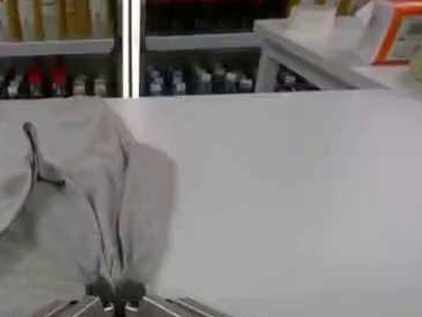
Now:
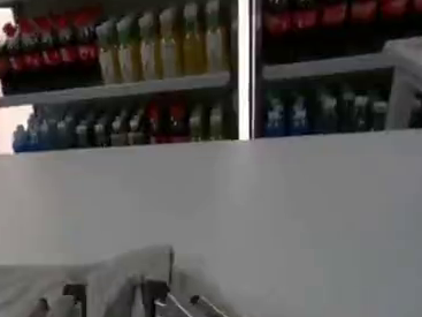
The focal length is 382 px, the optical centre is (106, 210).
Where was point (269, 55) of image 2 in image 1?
[151, 25]
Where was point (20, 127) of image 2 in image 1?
out of view
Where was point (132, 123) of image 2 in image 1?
[11, 90]
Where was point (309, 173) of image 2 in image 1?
[230, 129]
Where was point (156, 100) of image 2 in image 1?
[35, 67]
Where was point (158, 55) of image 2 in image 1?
[38, 13]
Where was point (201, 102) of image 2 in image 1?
[83, 71]
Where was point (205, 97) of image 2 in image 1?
[87, 66]
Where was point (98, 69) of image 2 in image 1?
out of view
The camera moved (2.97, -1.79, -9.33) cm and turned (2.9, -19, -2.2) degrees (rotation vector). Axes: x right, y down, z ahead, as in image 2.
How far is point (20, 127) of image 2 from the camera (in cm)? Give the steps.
Match in image 1: out of view, so can't triangulate
Estimated depth ≈ 161.2 cm
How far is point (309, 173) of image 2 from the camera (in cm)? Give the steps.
Match in image 1: (230, 129)
Lens distortion: small
Without the rotation = (230, 129) rotated by (-2.9, 19, 2.2) degrees = (395, 144)
Parallax in x = 395 - 309 = 86 px
Pixels from centre = 395 - 106 = 289 px
Depth = (focal length * move right - pixels from centre * move ahead) / parallax = (382 * 2.97 - 289 * (-9.33)) / 86 = (1134.54 - (-2696.37)) / 86 = 3830.91 / 86 = 44.5 cm
